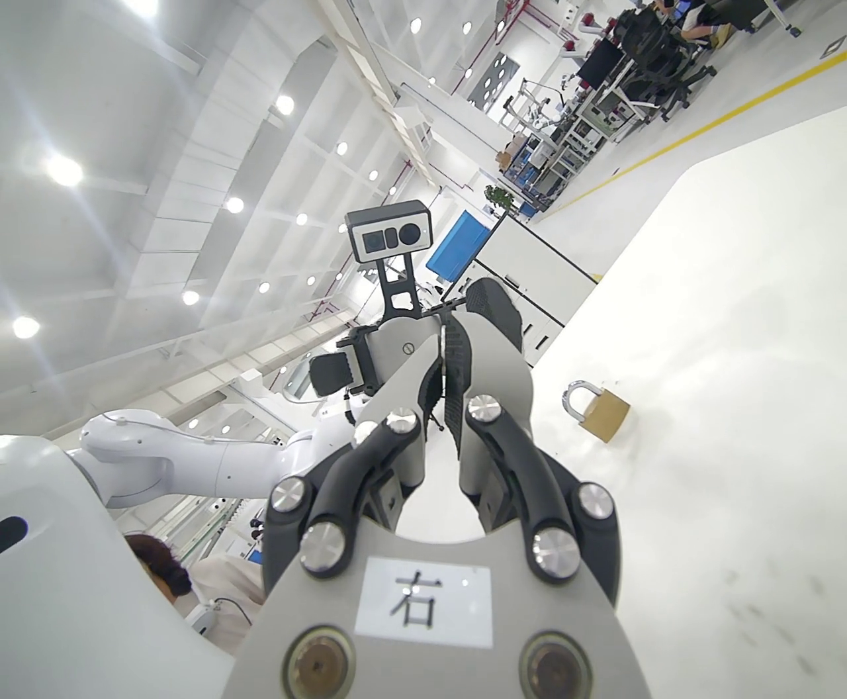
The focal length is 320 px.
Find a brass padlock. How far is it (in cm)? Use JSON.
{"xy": [599, 412], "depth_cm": 29.9}
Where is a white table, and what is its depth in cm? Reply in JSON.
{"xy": [726, 299], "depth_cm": 26.1}
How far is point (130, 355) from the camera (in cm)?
334.1
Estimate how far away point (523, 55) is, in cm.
501.2
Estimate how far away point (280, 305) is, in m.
5.428
